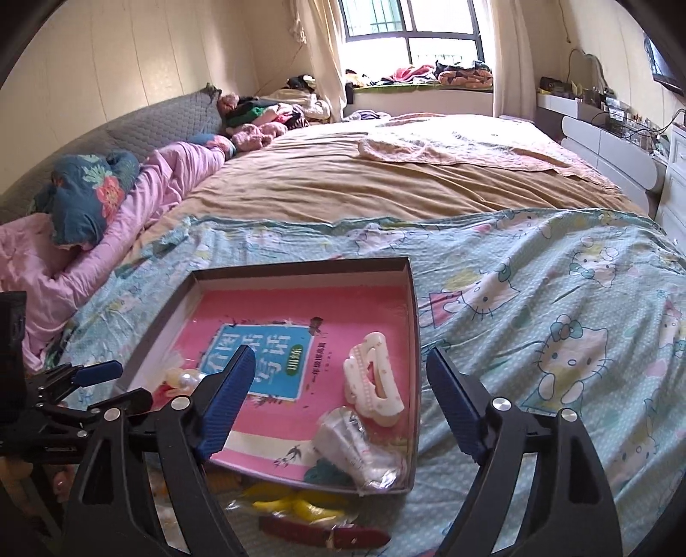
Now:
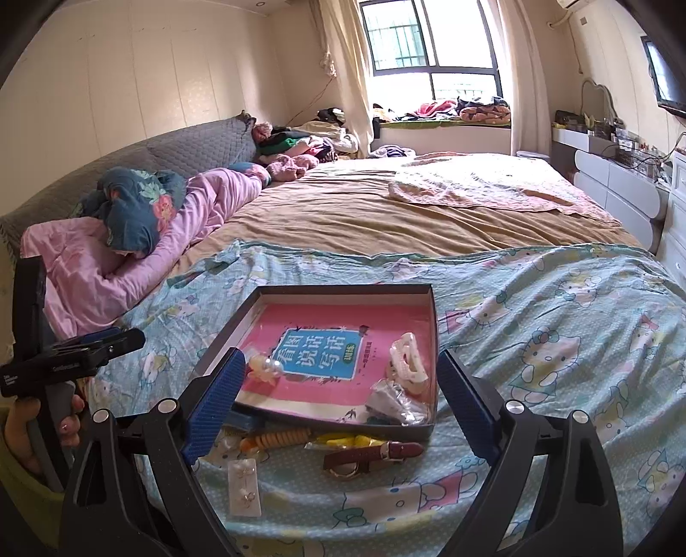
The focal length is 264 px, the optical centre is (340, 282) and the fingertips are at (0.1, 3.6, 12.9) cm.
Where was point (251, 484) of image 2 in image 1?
[176, 539]
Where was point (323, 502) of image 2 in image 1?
out of view
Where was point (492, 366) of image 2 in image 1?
[500, 379]
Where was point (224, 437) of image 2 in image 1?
[148, 472]
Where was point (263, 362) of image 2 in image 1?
[180, 378]
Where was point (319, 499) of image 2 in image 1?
out of view
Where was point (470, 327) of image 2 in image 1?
[465, 319]
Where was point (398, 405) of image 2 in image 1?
[356, 457]
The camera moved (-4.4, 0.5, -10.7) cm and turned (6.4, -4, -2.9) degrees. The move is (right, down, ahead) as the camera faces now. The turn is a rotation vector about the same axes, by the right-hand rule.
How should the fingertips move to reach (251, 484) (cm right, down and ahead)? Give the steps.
In image 1: (176, 539)
Lens distortion: too large to triangulate
Depth by eye ≈ 18.7 cm
Right of the camera ≈ -8.5 cm
Down from the camera ≈ 19.4 cm
Offset = (right, down, depth) − fingertips = (-8.5, 19.4, 18.7) − (0.1, 3.6, 12.9) = (-8.6, 15.8, 5.8) cm
Between the fingers? no
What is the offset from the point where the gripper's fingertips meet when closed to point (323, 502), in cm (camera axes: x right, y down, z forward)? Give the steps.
In image 1: out of view, so can't triangulate
Depth by eye ≈ 17.3 cm
Right of the camera ≈ -1.5 cm
Down from the camera ≈ 19.7 cm
Offset = (right, down, depth) − fingertips = (-1.5, 19.7, 17.3) − (0.1, 3.6, 12.9) = (-1.6, 16.1, 4.4) cm
Between the fingers? no
